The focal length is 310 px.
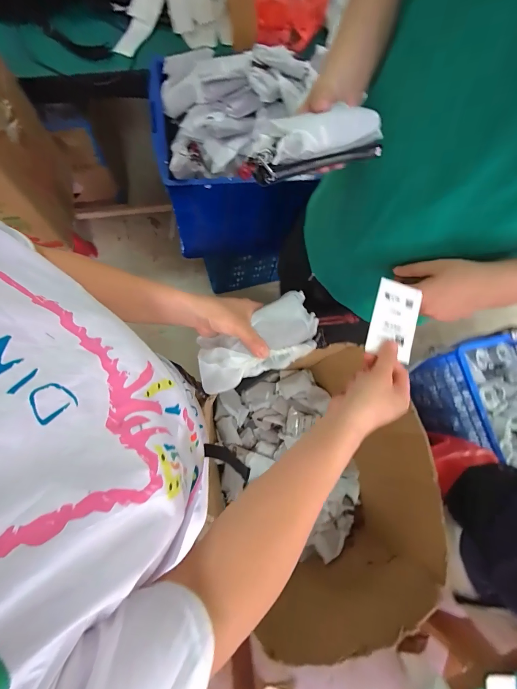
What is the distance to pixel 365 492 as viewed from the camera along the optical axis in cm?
109.3

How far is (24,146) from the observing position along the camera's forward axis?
0.708 metres

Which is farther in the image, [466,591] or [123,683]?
[466,591]

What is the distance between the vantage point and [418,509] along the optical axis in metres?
0.883

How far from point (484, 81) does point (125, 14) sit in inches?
40.97

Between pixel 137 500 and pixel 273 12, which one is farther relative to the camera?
pixel 273 12

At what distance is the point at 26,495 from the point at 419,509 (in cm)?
100.3

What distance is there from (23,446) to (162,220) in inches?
59.23

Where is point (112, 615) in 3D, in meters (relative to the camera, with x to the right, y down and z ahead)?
(-0.092, 0.172, 0.196)

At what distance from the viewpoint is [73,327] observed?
0.243 meters

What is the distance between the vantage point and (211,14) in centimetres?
93.7

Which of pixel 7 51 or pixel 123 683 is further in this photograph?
pixel 7 51

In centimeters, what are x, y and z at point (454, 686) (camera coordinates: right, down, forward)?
(39.2, 68.3, 61.5)

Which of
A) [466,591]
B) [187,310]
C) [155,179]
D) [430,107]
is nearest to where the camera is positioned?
[187,310]

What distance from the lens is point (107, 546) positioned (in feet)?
0.608

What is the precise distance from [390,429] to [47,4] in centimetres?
152.5

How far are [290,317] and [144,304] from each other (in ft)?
0.648

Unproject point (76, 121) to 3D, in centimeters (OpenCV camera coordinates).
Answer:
(-64.6, -79.1, 109.3)

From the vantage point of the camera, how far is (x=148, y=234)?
5.013ft

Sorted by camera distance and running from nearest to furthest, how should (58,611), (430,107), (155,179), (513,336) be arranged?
(58,611), (430,107), (513,336), (155,179)

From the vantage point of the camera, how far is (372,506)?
3.469 ft

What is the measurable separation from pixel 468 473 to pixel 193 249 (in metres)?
1.072

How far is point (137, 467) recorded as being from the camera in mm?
225
